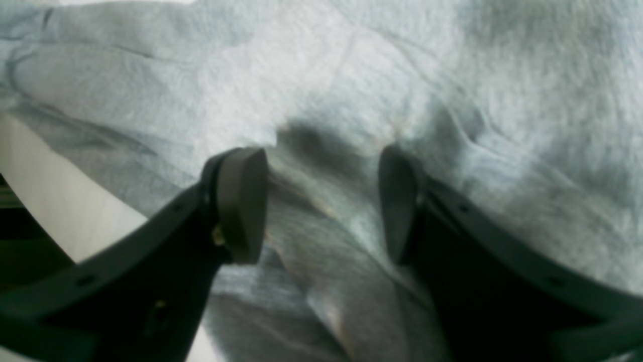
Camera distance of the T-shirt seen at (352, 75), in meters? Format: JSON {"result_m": 0.134}
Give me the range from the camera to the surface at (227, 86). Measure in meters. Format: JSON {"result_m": 0.166}
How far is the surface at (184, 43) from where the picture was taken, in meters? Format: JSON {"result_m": 0.181}
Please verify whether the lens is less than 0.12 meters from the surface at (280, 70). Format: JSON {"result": false}
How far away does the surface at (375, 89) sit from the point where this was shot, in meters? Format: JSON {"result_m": 0.129}
